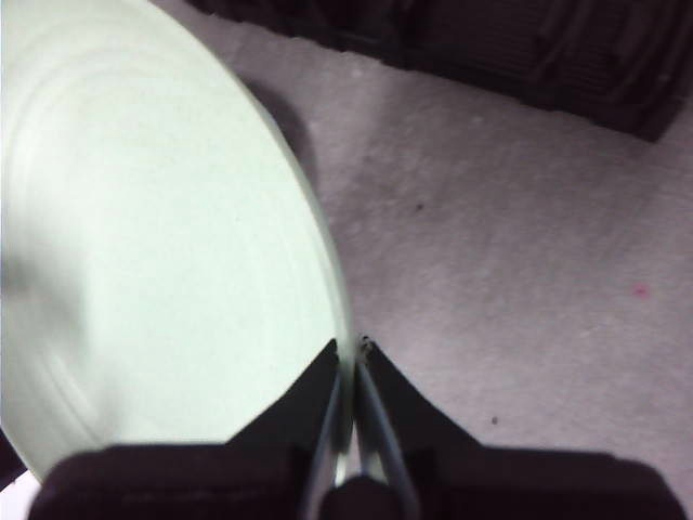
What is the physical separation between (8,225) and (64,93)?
74 millimetres

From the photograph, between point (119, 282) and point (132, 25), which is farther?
point (119, 282)

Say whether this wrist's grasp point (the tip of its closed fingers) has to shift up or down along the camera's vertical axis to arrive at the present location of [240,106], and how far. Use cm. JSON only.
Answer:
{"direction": "up", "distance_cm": 6.7}

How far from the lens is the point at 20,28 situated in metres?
0.164

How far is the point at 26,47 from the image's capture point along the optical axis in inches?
6.60

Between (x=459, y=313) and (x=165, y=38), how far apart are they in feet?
0.935

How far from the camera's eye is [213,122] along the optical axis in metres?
0.143

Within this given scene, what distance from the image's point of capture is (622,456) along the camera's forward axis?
32.9 centimetres

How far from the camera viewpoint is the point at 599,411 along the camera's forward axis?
334mm

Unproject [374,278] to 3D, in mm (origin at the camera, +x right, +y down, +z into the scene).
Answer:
(15, 17, 392)

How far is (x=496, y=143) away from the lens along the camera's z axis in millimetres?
362

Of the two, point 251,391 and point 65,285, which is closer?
point 251,391

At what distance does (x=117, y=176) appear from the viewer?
17.9 cm

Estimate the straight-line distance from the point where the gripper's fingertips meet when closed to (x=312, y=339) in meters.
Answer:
0.019

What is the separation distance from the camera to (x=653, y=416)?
0.323 m

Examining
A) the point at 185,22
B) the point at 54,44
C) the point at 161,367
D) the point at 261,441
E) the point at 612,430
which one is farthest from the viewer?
the point at 185,22

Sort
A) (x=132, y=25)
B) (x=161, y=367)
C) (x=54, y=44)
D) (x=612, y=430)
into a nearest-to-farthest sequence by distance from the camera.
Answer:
(x=132, y=25) < (x=54, y=44) < (x=161, y=367) < (x=612, y=430)

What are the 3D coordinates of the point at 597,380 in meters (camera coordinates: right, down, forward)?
(0.165, 0.084, 0.335)

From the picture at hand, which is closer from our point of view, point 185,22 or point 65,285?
point 65,285

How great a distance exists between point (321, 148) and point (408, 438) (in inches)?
13.91

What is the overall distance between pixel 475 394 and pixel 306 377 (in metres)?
0.287

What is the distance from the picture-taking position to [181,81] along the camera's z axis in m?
0.143

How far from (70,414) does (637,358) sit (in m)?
0.332

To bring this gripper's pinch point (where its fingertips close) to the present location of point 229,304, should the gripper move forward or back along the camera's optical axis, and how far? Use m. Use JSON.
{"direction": "forward", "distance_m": 0.034}

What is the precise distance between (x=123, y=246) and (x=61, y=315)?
5.5cm

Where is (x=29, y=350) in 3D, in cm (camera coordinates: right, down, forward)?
(-14.5, 4.1, 21.8)

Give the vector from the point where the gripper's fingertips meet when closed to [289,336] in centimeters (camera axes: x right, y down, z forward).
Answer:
(-2.1, -0.1, 2.1)
